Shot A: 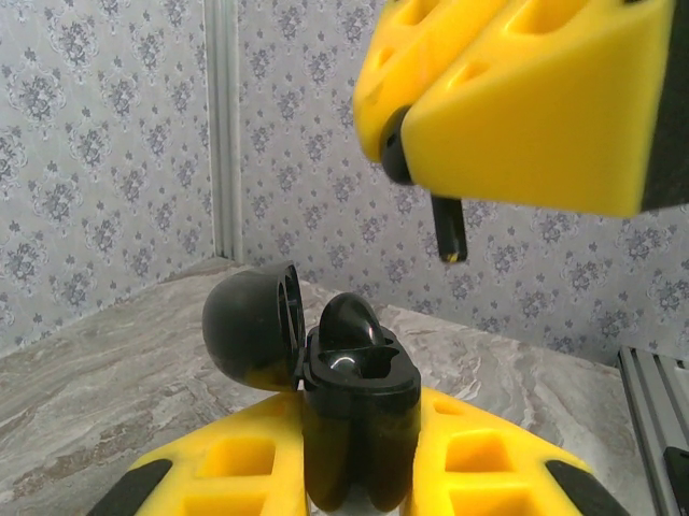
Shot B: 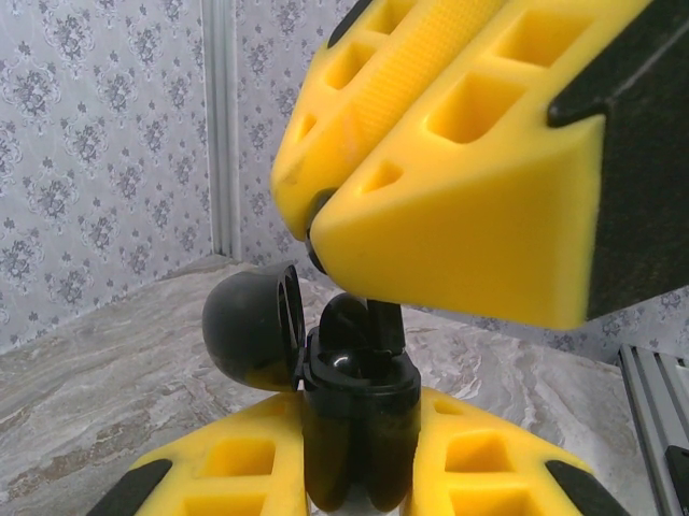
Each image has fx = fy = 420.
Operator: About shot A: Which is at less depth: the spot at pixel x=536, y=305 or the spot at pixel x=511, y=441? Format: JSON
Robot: {"estimate": "spot at pixel x=511, y=441"}
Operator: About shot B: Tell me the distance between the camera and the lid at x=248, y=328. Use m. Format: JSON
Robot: {"estimate_m": 0.066}
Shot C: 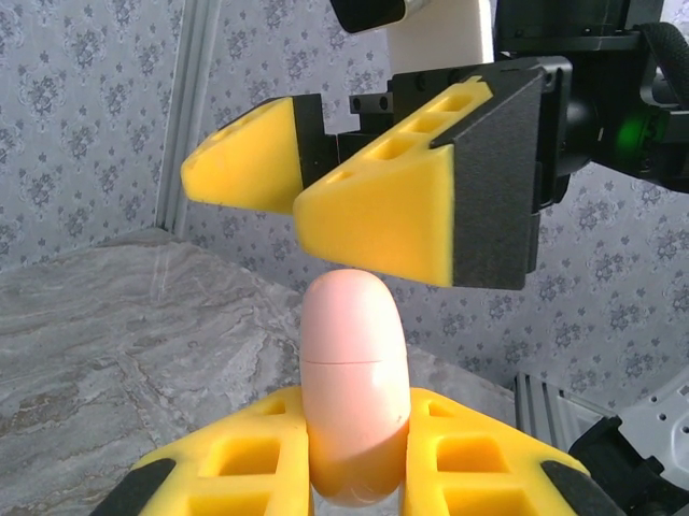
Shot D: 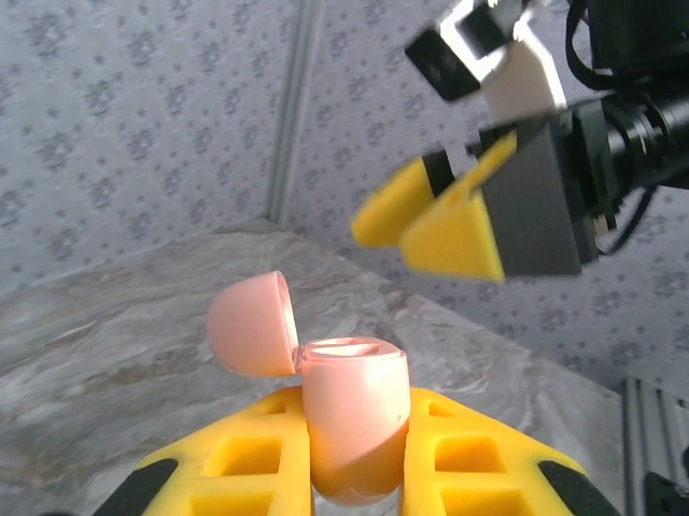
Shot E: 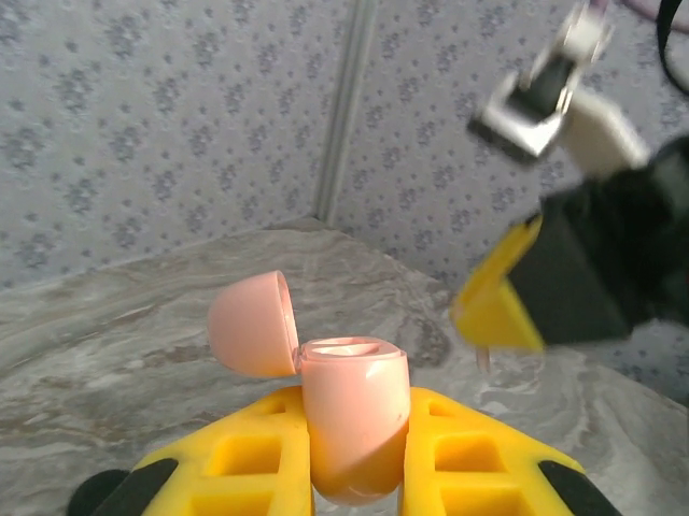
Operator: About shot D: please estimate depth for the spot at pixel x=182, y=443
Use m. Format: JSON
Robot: {"estimate_m": 0.067}
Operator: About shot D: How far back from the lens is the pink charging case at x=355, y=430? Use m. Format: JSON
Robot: {"estimate_m": 0.070}
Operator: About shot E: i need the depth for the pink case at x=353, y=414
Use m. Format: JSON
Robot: {"estimate_m": 0.070}
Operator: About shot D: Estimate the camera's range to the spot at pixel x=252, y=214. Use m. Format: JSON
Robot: {"estimate_m": 0.901}
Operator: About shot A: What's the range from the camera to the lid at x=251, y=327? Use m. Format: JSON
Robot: {"estimate_m": 0.067}
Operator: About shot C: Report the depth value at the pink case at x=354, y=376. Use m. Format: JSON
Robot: {"estimate_m": 0.072}
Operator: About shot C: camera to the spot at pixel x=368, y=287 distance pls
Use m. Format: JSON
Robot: {"estimate_m": 0.082}
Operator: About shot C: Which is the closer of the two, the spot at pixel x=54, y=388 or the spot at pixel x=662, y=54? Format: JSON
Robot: {"estimate": "spot at pixel x=662, y=54"}
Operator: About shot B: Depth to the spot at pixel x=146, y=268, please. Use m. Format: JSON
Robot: {"estimate_m": 0.715}
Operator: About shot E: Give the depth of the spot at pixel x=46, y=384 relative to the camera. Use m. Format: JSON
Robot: {"estimate_m": 0.393}
